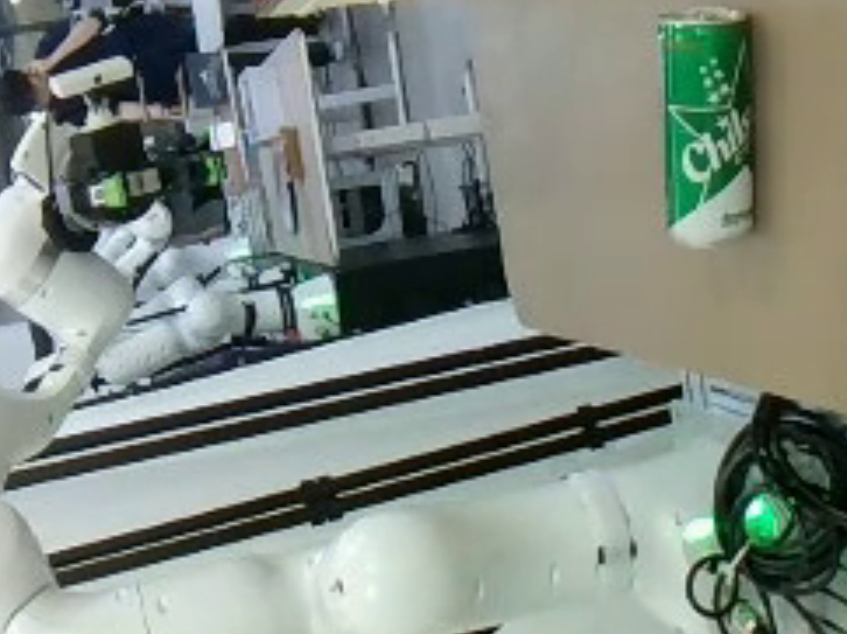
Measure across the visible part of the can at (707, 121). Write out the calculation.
True size ≈ 13.7 cm
Edge pixels: (702, 8), (714, 242)
Size in pixels = √((714 - 702)² + (242 - 8)²) = 234 px
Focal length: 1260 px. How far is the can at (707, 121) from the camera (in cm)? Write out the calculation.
Depth = focal length × true size / size in pixels = 1260 × 13.7 / 234 = 73.8 cm
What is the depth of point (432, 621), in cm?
95.3
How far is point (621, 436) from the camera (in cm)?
188.8
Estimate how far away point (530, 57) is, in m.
1.043
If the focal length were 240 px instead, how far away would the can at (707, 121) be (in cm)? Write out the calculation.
Depth = focal length × true size / size in pixels = 240 × 13.7 / 234 = 14.1 cm
